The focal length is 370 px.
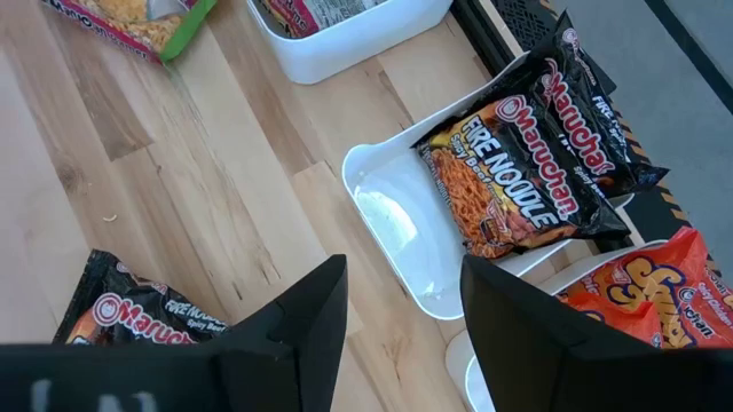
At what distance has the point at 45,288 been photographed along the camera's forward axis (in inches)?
12.07

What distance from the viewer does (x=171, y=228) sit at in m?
0.324

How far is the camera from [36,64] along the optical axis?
1.114 feet

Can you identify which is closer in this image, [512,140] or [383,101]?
[512,140]

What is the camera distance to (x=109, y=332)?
0.874 feet

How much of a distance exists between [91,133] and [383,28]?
0.912 ft

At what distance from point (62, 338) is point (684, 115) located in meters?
1.670

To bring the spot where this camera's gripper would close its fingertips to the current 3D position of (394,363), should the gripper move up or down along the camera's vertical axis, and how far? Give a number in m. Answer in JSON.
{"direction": "down", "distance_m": 0.114}

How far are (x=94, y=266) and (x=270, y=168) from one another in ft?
0.507

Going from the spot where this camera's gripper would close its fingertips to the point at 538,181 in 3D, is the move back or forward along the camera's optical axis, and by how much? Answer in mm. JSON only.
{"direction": "forward", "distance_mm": 160}

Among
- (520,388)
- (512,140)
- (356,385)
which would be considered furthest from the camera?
(356,385)

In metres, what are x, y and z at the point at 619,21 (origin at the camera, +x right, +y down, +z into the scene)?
(0.867, -0.664, 1.307)

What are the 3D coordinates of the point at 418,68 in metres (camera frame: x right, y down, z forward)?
(0.045, -0.140, 0.372)

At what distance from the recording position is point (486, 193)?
0.962ft

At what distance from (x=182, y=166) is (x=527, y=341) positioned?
0.339 metres

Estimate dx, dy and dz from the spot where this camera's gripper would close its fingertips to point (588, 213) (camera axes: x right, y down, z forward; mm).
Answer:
(137, -15, 146)

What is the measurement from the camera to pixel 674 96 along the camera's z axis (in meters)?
1.266

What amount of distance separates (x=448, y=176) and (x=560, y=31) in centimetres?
13.1

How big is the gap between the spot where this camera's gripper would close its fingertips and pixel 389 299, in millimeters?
228

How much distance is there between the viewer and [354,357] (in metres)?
0.318

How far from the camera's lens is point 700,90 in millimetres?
1274

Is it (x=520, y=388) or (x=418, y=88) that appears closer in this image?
(x=520, y=388)

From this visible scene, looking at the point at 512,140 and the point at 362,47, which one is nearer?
the point at 512,140

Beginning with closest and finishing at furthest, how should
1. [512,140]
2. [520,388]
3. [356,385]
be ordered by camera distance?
[520,388]
[512,140]
[356,385]

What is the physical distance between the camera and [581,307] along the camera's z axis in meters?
0.268

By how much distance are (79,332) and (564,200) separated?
0.360m

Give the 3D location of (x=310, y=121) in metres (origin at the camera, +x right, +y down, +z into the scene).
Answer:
(-0.059, -0.082, 0.353)
